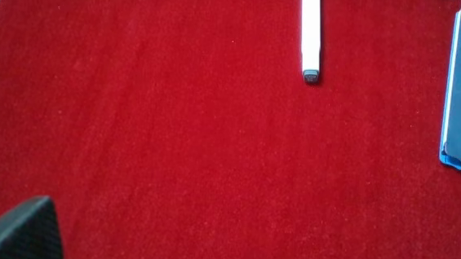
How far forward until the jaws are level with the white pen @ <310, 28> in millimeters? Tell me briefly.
Roughly 306 millimeters.
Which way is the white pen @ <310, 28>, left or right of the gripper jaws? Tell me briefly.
Looks like right.
